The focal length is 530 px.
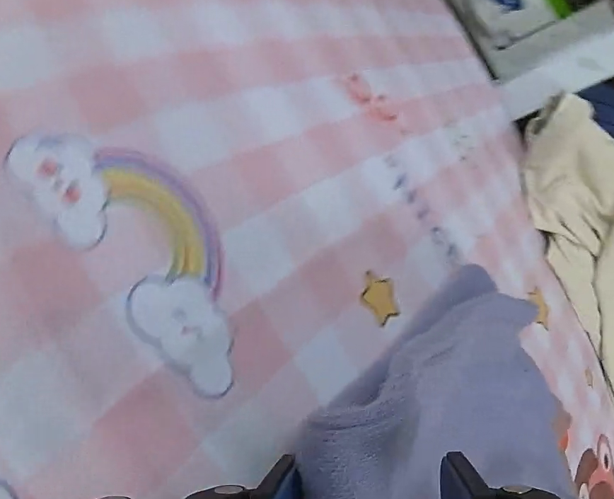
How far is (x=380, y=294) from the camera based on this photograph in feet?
0.767

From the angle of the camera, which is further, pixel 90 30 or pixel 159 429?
pixel 90 30

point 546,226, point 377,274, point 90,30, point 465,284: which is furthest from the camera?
point 546,226

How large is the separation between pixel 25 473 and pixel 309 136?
18.2 centimetres

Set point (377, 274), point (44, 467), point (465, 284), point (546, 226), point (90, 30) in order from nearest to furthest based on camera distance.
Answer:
1. point (44, 467)
2. point (90, 30)
3. point (377, 274)
4. point (465, 284)
5. point (546, 226)

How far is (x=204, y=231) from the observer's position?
0.589 feet

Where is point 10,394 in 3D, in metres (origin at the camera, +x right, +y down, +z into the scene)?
(-0.076, 0.033, 0.116)

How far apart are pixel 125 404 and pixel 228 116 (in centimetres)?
12.0

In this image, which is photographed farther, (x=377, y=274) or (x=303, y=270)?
(x=377, y=274)

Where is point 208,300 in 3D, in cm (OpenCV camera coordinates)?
(-3.2, 1.6, 17.0)

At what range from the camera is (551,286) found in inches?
15.95

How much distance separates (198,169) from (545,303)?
0.306 meters

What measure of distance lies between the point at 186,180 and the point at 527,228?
315mm

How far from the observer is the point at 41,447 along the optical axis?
115 mm

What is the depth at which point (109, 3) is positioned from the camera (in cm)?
18.4

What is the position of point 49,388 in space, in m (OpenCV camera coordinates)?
(-0.068, 0.033, 0.124)

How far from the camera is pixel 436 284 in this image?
0.269 meters

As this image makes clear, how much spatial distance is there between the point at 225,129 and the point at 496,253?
0.717ft

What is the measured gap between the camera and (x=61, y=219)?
0.144 m

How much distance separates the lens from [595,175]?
0.430 m

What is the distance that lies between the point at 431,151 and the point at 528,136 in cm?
18.8

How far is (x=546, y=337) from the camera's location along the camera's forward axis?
1.194ft

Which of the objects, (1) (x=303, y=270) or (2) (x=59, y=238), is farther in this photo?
(1) (x=303, y=270)
